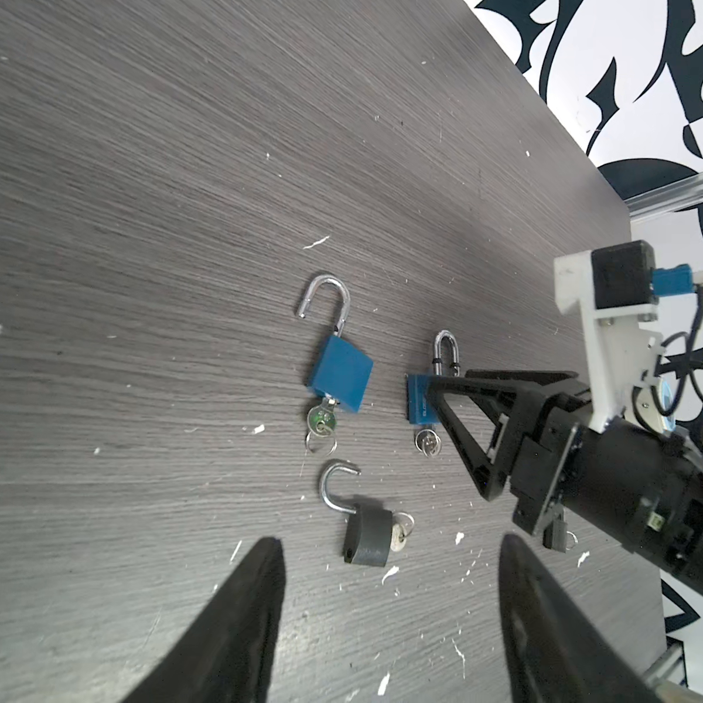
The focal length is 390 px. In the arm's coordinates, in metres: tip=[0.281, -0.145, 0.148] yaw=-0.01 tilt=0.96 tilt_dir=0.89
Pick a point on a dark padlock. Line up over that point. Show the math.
Dark padlock: pixel (365, 536)
Spot straight below the gripper: (193, 499)
Gap right in the image ≈ 0.098 m
Gap up in the image ≈ -0.029 m
Image right, in the arm's axes = (cos(yaw), sin(yaw)) = (cos(-0.01), sin(-0.01)) = (1.000, -0.010)
Image up, in the arm's axes = (-sin(yaw), cos(yaw)) = (0.010, 1.000)
Move = gap right × image right + gap up × image up = 0.098 × (1.000, -0.010) + (-0.029) × (0.010, 1.000) = (0.098, -0.030) m
Target = tip + move = (0.281, -0.145) + (0.098, -0.030) = (0.379, -0.175) m
Distance to move = √(0.098² + (-0.030)²) = 0.102 m
Lined up before moving (within 0.02 m)? 0.102 ≥ 0.02, so no
